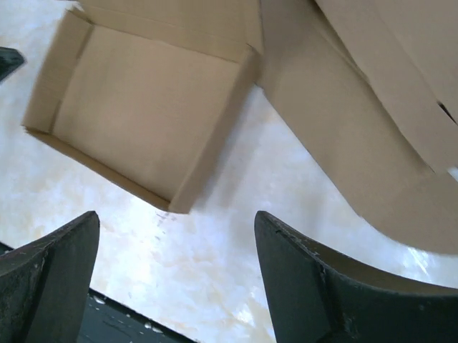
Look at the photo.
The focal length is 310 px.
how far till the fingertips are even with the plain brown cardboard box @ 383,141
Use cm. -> 7 centimetres.
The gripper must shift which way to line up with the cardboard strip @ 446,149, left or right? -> Right.
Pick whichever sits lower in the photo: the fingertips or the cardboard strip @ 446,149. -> The fingertips.
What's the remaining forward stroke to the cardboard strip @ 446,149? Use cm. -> 5 centimetres.
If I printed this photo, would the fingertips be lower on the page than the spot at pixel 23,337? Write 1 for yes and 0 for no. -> 0.
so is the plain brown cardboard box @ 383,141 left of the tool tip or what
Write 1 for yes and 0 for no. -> 0
